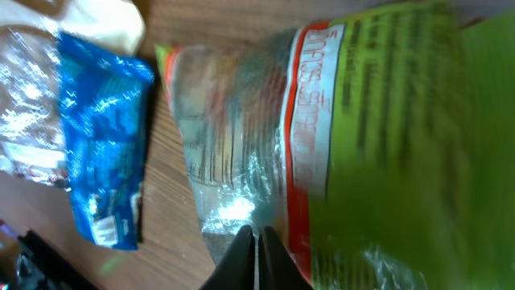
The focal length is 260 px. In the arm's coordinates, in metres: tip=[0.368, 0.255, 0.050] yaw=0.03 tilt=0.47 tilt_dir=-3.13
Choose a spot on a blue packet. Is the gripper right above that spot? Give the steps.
Blue packet: pixel (106, 80)
Where the gripper would land: (264, 225)
Error right in the picture ≈ -0.115 m
Error up in the picture ≈ 0.042 m
Picture right, in the arm's axes = (cos(yaw), sin(yaw)) = (cos(0.03), sin(0.03)) = (1.000, 0.030)
Picture up, in the arm's axes = (-sin(yaw), cos(yaw)) = (-0.030, 1.000)
Move = error right · picture right + error up · picture up = -0.115 · (1.000, 0.030) + 0.042 · (-0.030, 1.000) = (-0.116, 0.039) m
New position = tip + move = (0.368, 0.255) + (-0.116, 0.039) = (0.252, 0.294) m
Length of the move = √((-0.116)² + 0.039²) = 0.122 m
Lined up (within 0.02 m)? 0.122 ≥ 0.02, so no
